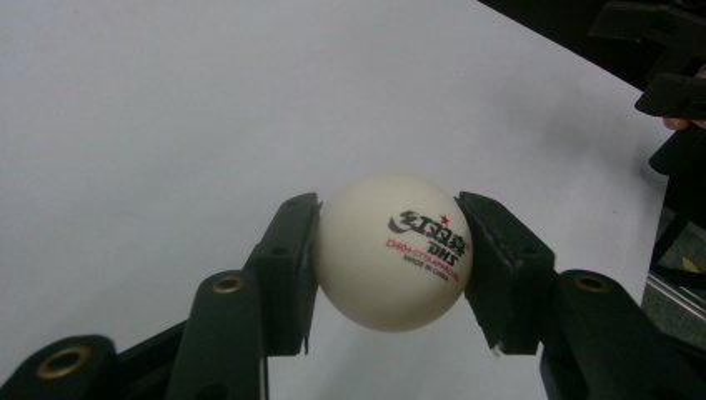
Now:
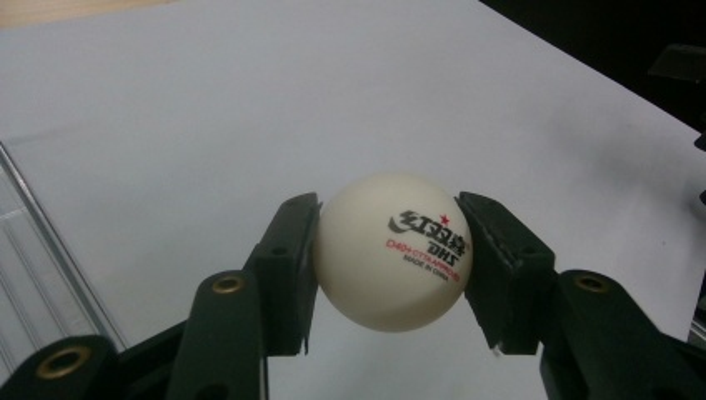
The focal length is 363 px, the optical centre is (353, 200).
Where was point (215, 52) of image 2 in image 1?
[113, 37]
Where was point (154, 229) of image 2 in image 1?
[23, 251]
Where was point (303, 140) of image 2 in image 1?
[219, 131]
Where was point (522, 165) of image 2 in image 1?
[467, 141]
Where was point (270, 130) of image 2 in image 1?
[179, 123]
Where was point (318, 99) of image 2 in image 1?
[238, 83]
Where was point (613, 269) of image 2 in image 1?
[568, 242]
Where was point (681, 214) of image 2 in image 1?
[632, 179]
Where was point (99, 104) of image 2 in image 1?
out of view
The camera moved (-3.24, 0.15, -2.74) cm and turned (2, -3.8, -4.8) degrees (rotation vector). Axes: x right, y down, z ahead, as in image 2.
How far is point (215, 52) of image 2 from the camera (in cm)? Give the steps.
Match in image 1: (113, 37)
Lens distortion: small
Corrected for the turn = (113, 37) rotated by (-2, 3.8, 4.8) degrees = (162, 41)
Shift in x = 162 - 215 = -53 px
Pixels from centre = 162 - 353 = -191 px
Depth = (focal length · move right - pixels from centre · move ahead) / shift = (363 · (-3.24) - (-191) · (-2.74)) / (-53) = (-1176.12 - 523.34) / (-53) = -1699.46 / (-53) = 32.1 cm
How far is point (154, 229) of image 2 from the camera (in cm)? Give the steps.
Match in image 1: (23, 251)
Lens distortion: small
Corrected for the turn = (23, 251) rotated by (-2, 3.8, 4.8) degrees = (60, 235)
Shift in x = 60 - 154 = -94 px
Pixels from centre = 60 - 353 = -293 px
Depth = (focal length · move right - pixels from centre · move ahead) / shift = (363 · (-3.24) - (-293) · (-2.74)) / (-94) = (-1176.12 - 802.82) / (-94) = -1978.94 / (-94) = 21.1 cm
